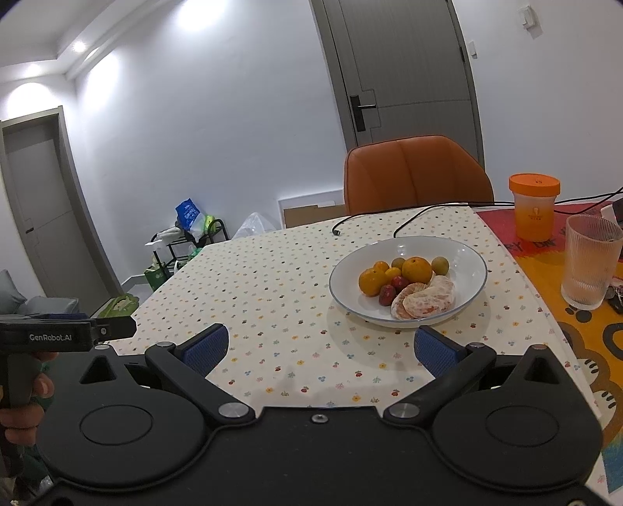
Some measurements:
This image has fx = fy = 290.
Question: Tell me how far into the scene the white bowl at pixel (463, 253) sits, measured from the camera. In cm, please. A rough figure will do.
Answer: Looks like 38cm.

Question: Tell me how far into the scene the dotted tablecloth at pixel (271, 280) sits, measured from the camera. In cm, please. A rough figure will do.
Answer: Looks like 50cm.

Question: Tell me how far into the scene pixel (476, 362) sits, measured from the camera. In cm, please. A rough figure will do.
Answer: Looks like 8cm.

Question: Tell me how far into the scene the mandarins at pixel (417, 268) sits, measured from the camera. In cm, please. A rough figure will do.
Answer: Looks like 37cm.

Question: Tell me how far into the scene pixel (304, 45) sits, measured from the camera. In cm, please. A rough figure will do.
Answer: Looks like 147cm.

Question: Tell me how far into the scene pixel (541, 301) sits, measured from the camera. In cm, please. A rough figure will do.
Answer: Looks like 28cm.

